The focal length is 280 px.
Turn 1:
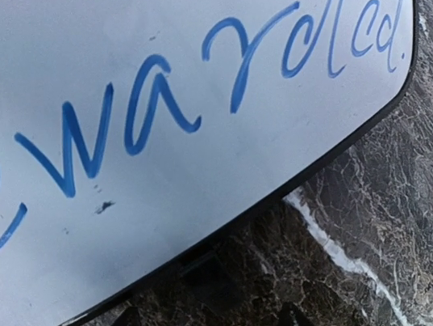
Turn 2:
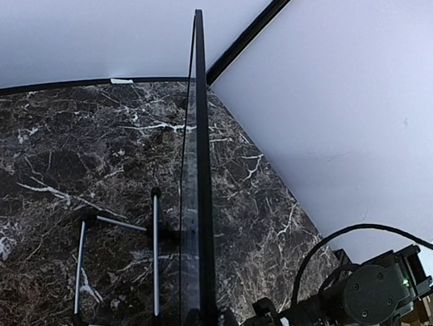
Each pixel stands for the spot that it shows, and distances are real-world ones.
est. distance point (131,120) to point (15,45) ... 26.6 centimetres
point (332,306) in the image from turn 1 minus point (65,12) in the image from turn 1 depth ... 7.2 centimetres
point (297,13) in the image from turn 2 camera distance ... 73.5 centimetres
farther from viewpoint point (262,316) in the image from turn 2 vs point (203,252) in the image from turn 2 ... Point (262,316) in the image from turn 2
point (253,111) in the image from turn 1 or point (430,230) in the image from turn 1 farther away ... Point (430,230) in the image from turn 1
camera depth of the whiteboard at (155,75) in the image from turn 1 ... 5.8 centimetres
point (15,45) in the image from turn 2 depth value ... 33.3 centimetres
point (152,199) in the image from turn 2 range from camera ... 44.8 centimetres
